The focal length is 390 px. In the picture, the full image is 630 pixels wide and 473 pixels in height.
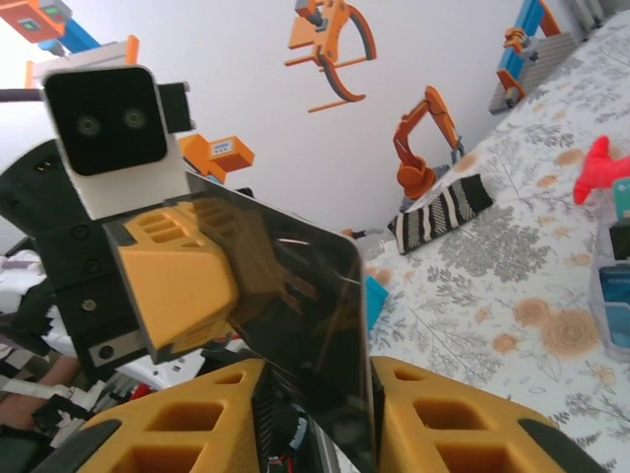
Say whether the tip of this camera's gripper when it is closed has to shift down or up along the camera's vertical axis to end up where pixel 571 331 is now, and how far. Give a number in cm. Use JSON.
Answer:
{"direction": "down", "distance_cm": 4.6}

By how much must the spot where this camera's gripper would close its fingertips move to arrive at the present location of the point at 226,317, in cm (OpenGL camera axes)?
(-3.0, 0.7, -3.5)

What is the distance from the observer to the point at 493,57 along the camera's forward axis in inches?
27.06

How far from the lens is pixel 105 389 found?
48.29 inches

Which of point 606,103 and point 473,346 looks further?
point 606,103

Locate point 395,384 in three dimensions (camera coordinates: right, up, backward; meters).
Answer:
(0.015, -0.029, -0.075)

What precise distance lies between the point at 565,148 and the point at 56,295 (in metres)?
0.545

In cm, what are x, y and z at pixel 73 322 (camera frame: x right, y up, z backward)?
(-10.1, -3.6, -16.0)

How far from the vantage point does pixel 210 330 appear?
132mm

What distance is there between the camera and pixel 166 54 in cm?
59.9

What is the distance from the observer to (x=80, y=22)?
1.860 feet

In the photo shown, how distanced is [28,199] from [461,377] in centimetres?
37.0

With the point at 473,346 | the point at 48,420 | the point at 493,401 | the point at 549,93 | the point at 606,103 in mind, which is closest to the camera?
the point at 493,401

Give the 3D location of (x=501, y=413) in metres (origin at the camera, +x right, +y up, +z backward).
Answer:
(0.031, -0.030, -0.065)

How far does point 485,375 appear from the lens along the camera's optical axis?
0.351 m

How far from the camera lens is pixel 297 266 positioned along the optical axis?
0.260ft

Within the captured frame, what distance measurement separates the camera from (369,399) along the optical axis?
0.073 m

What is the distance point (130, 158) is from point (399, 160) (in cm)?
60.3

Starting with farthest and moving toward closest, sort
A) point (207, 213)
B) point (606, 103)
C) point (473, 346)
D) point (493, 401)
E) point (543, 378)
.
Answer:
point (606, 103) > point (473, 346) > point (543, 378) > point (207, 213) > point (493, 401)

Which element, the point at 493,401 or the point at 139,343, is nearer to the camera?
the point at 493,401

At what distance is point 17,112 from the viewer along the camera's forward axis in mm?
574

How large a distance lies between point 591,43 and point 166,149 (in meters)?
0.701

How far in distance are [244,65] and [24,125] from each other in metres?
0.346

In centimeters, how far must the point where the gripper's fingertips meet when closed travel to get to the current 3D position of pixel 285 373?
1.3

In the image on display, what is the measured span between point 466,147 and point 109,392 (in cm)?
121.5

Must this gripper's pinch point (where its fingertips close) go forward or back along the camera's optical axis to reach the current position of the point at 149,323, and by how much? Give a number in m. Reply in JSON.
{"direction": "forward", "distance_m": 0.028}

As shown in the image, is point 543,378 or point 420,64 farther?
point 420,64
